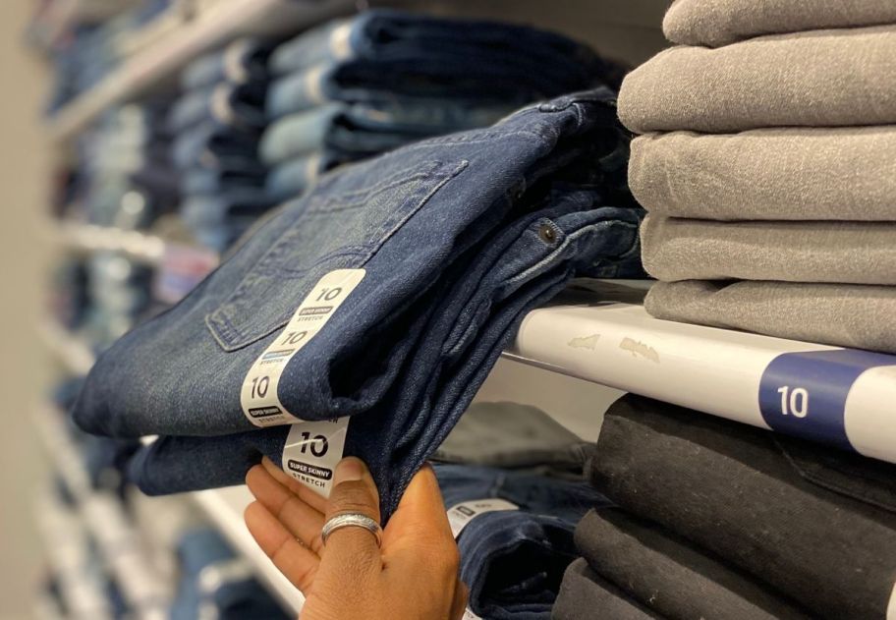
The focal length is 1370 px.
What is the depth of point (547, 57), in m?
0.83
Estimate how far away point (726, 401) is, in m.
0.46
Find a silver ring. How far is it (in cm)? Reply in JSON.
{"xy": [351, 524], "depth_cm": 53.8}
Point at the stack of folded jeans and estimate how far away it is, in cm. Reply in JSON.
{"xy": [395, 312], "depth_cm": 54.3}
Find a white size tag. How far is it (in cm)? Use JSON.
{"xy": [291, 344], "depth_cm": 54.3}
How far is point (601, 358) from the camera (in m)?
0.51
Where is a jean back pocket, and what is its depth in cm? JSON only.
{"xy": [325, 244], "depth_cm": 62.9}
